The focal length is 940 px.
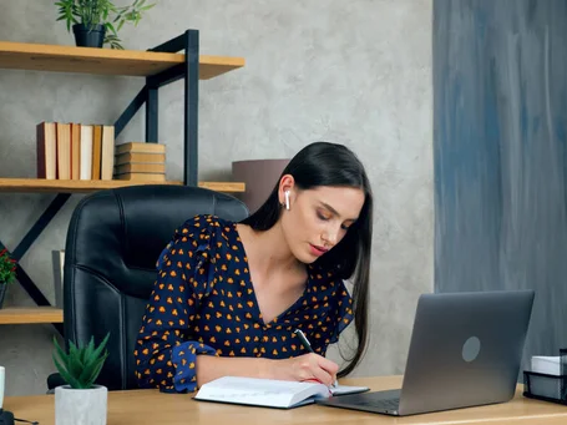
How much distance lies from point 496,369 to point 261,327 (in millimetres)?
542

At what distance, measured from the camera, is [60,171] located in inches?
117

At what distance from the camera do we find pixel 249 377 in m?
1.68

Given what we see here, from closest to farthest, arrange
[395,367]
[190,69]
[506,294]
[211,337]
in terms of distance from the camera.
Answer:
[506,294], [211,337], [190,69], [395,367]

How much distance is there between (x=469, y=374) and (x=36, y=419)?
0.67 meters

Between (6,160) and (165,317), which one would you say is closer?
(165,317)

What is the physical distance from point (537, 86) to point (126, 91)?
1.71m

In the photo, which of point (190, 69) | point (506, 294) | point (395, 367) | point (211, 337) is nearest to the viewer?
point (506, 294)

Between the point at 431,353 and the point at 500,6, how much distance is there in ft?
9.08

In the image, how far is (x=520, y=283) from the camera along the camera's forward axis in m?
3.90

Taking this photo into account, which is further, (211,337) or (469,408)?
(211,337)

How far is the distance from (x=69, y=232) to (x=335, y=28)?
2.01 meters

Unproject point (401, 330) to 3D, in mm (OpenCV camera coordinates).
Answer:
(477, 478, 3796)

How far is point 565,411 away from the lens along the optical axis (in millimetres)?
1509

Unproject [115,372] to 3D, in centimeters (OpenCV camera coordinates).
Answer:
(-35, 33, 196)

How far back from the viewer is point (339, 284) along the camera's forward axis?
202 cm

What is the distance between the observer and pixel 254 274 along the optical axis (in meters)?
1.97

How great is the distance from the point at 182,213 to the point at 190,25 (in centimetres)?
155

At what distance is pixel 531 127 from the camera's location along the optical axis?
12.8 feet

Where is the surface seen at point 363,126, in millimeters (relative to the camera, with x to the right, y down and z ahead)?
(315, -339, 3709)

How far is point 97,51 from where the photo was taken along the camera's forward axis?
2961 millimetres

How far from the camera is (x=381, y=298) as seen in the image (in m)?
3.77

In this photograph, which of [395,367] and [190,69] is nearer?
[190,69]
